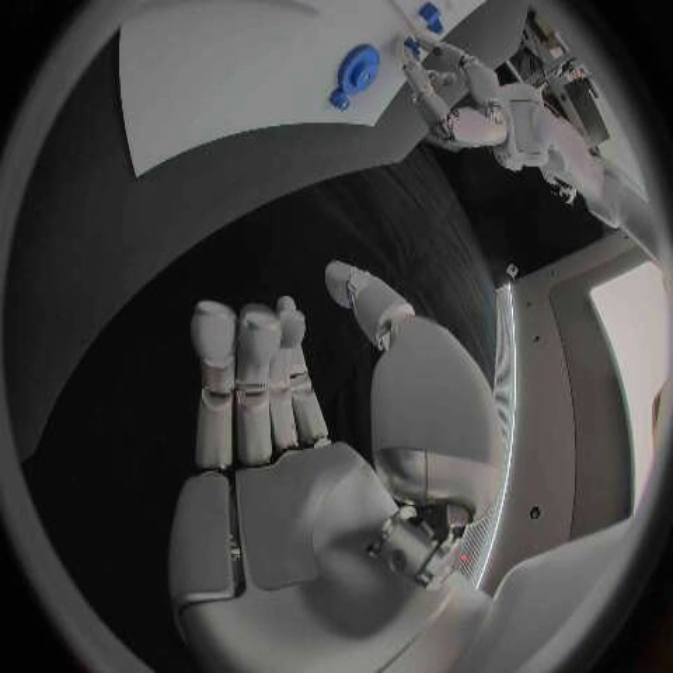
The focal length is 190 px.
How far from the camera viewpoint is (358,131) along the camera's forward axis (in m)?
0.279

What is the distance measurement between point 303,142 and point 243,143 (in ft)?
0.348

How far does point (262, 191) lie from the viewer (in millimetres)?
259

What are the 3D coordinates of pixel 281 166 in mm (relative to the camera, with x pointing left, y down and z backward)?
(76, -206, -236)

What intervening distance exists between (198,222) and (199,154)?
9.1 cm

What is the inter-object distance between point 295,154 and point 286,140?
0.133 ft

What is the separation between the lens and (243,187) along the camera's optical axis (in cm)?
21.5

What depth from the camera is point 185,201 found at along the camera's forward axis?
5.99 inches

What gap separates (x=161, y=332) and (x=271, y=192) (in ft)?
0.820

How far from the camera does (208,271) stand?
251 mm

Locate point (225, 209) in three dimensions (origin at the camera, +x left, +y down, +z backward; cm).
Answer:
(15.4, -14.6, -22.3)

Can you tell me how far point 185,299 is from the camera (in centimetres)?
22.8

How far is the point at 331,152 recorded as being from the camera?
0.293m

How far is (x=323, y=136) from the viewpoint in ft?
0.773

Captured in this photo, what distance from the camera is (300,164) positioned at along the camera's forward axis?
0.880 feet

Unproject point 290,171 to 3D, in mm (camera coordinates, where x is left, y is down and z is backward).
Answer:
(68, -220, -266)

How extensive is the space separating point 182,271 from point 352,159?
0.409m

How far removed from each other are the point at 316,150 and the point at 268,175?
0.093m
